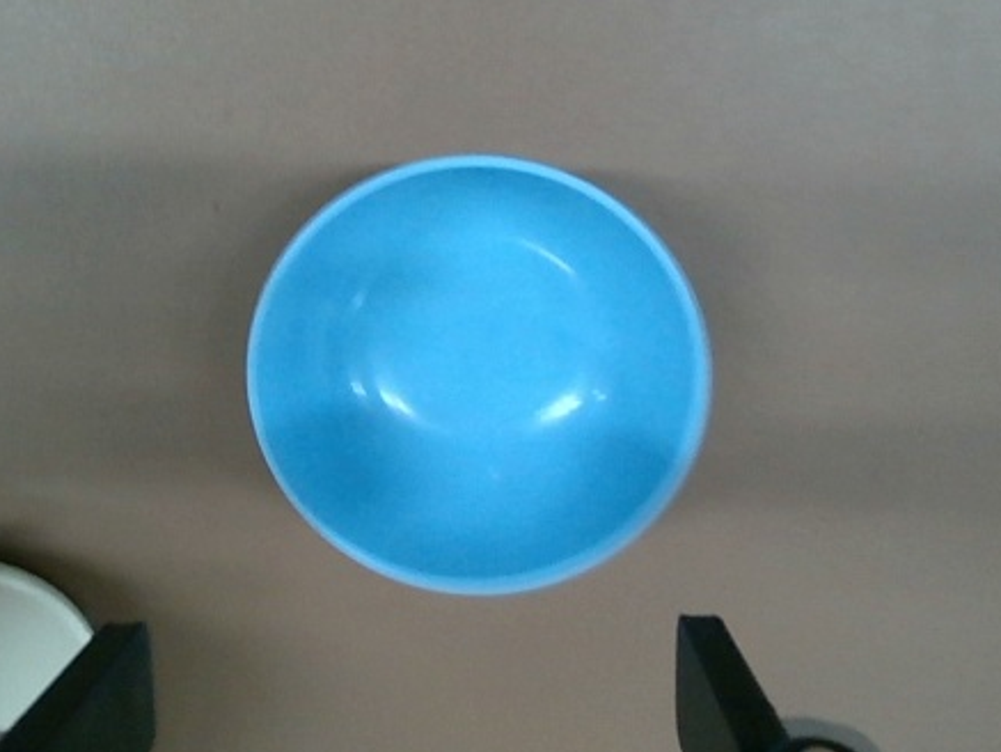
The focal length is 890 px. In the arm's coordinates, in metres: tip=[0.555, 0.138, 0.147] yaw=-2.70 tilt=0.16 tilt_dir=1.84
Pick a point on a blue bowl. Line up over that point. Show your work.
Blue bowl: pixel (479, 358)
Where the gripper would land: (455, 377)
Gap right in the image: about 0.008 m
Gap up in the image: about 0.006 m
Image right, in the arm's axes = (cos(yaw), sin(yaw)) = (cos(-2.70), sin(-2.70)) = (-0.904, -0.427)
Image up, in the arm's axes = (-sin(yaw), cos(yaw)) = (0.427, -0.904)
Move = gap right * image right + gap up * image up = 0.008 * (-0.904, -0.427) + 0.006 * (0.427, -0.904) = (-0.005, -0.009) m
Target = tip + move = (0.555, 0.138) + (-0.005, -0.009) = (0.550, 0.129) m
Length of the move = sqrt((-0.005)^2 + (-0.009)^2) = 0.010 m
Lined up to begin with (within 0.02 m)? 0.010 < 0.02, so yes
